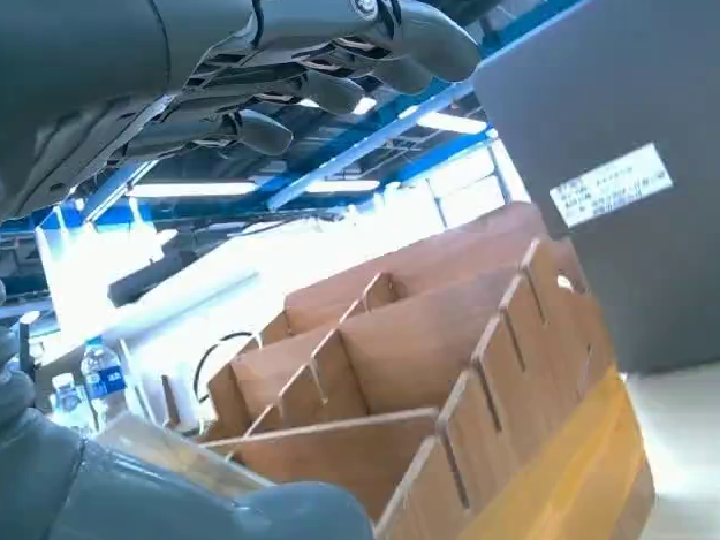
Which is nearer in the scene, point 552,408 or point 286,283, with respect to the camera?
point 552,408

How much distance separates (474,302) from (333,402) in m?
0.08

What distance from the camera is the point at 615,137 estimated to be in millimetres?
293

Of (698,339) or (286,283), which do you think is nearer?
(698,339)

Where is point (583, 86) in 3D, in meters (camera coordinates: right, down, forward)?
(0.130, -0.107, 0.288)

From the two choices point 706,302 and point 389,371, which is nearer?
point 389,371

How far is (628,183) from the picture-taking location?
30.1cm

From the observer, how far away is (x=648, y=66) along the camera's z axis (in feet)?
0.89

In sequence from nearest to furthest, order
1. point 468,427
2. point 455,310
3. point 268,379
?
1. point 468,427
2. point 455,310
3. point 268,379

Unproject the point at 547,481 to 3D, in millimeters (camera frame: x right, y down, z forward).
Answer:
(57, 65, 150)

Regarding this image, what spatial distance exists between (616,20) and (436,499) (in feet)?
0.89

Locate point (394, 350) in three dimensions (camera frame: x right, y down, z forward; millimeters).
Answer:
(15, 36, 222)

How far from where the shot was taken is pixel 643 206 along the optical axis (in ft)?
1.00

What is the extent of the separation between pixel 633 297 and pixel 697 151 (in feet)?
0.33

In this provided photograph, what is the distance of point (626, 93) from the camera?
0.922ft

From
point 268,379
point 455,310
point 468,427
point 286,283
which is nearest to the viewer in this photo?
point 468,427

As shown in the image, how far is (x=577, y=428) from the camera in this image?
6.71 inches

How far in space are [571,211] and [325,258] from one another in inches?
14.97

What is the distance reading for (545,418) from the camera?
0.16m

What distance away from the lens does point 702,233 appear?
0.30m

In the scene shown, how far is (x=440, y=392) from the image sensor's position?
21.2cm

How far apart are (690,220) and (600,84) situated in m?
0.10

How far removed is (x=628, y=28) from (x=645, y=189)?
0.304 ft
